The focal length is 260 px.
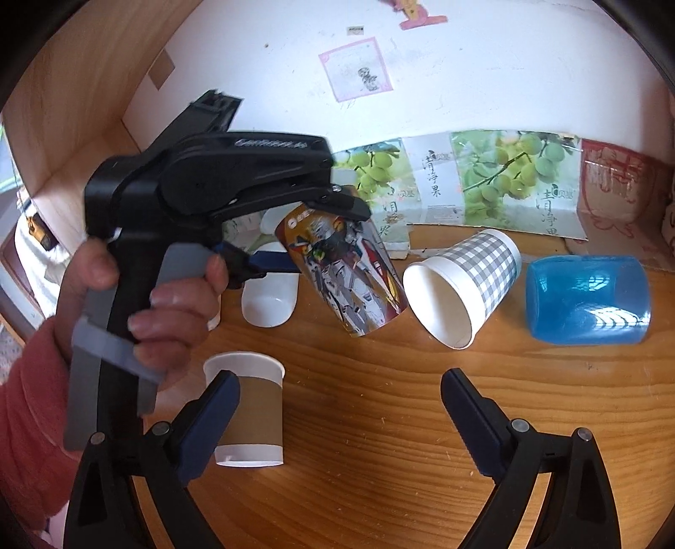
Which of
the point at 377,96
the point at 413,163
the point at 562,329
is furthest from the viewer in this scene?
the point at 413,163

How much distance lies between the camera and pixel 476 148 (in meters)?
0.227

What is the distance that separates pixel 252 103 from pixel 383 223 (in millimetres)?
264

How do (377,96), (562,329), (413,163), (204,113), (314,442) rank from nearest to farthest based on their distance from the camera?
(204,113), (562,329), (314,442), (377,96), (413,163)

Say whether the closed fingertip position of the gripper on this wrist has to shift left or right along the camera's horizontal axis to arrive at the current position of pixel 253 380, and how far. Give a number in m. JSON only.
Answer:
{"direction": "left", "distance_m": 0.065}

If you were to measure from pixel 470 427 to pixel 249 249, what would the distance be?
0.453 m

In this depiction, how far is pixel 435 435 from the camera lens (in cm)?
15.4

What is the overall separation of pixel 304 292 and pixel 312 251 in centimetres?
13.6

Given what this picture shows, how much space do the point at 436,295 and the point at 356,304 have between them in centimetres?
6.3

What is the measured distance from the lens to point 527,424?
0.064 meters

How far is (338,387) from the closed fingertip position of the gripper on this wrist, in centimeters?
9.0

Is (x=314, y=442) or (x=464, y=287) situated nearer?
(x=464, y=287)

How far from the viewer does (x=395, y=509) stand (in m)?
0.128

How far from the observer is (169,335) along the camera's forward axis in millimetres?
95

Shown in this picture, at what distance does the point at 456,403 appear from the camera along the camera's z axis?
9.3 cm

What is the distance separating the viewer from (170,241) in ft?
0.353

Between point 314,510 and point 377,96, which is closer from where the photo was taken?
point 314,510

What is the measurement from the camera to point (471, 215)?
0.929 feet

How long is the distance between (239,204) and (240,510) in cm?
23.7

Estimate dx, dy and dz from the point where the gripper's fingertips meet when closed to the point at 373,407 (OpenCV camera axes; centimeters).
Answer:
(2.4, 4.8, 5.7)

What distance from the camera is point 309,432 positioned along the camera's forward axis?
0.192 meters

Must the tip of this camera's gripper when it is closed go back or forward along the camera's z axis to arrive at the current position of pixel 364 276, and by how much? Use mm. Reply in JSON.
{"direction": "forward", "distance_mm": 51}

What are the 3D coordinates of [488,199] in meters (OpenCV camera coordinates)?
(0.183, -0.123, 0.270)

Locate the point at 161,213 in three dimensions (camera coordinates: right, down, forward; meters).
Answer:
(-0.082, -0.038, 0.094)

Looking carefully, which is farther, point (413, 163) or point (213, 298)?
point (413, 163)

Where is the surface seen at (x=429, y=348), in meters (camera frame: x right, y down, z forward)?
(0.071, 0.041, 0.201)

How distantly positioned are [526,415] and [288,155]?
0.694 feet
